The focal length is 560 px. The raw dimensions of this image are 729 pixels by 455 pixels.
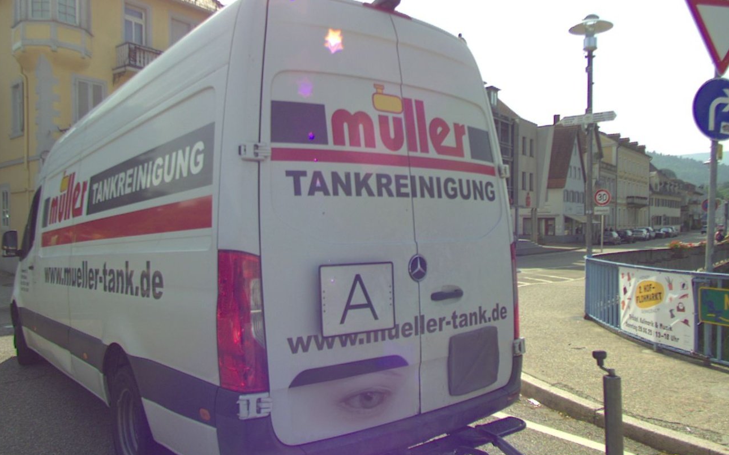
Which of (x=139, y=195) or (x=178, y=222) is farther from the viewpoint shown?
(x=139, y=195)

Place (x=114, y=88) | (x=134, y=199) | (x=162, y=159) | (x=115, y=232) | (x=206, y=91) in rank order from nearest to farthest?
(x=206, y=91), (x=162, y=159), (x=134, y=199), (x=115, y=232), (x=114, y=88)

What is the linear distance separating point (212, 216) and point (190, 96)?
0.90m

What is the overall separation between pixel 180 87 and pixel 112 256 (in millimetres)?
1315

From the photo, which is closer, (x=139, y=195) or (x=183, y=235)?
(x=183, y=235)

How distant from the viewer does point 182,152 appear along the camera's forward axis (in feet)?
8.97

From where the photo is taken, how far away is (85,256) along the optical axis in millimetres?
3941

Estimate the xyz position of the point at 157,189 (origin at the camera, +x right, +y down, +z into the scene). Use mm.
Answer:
(-1116, -201, 2950)

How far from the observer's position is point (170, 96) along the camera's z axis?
2.97m

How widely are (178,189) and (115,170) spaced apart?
106 cm

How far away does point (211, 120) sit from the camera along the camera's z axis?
2.20 meters

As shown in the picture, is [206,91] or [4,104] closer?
[206,91]

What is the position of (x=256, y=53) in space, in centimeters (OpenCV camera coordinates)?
(-47, -72, 238)

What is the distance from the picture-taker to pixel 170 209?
9.15ft

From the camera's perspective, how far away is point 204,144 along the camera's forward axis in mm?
2302

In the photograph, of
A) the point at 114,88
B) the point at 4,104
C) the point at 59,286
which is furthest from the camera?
the point at 4,104

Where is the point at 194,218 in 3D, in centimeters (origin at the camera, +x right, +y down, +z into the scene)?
(-81, -4, 262)

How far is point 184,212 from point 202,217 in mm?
363

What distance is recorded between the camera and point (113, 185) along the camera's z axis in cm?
357

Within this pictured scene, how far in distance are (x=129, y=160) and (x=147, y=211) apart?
509 mm

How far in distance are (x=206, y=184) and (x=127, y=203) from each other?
1.34 meters

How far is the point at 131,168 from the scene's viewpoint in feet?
10.6

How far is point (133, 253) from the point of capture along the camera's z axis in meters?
3.09
